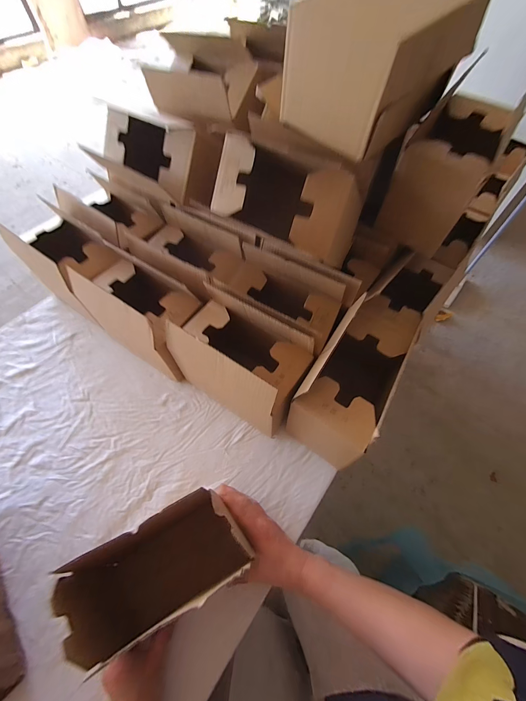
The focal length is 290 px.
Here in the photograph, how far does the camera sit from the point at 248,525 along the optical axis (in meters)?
0.452

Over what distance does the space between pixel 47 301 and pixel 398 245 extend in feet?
2.915

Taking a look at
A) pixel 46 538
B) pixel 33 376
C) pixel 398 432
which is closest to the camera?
pixel 46 538

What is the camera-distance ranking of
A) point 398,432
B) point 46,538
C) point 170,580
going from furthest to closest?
point 398,432 → point 46,538 → point 170,580

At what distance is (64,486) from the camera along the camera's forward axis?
1.807 ft

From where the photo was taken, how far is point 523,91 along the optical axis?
1.120 meters

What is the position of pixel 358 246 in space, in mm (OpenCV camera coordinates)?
(204, -226, 607)

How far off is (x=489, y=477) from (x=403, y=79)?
1392 mm

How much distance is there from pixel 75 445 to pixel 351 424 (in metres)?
0.542

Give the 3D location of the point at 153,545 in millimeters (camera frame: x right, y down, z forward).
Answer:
(-159, 281, 435)

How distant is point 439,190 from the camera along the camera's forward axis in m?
0.487

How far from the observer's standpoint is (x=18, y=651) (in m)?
0.433

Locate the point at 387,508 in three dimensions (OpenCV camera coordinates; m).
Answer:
(0.486, 0.608, 1.154)

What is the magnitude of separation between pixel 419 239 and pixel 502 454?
50.46 inches

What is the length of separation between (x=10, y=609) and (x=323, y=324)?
0.680 metres

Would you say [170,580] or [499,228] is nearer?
[170,580]

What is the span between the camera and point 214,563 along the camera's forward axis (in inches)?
18.26

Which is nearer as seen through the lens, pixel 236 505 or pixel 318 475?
pixel 236 505

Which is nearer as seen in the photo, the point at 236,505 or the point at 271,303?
the point at 236,505

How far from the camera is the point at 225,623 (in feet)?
1.445

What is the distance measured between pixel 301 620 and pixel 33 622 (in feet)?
1.562

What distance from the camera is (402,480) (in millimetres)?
1196

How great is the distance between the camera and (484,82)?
1.209 metres
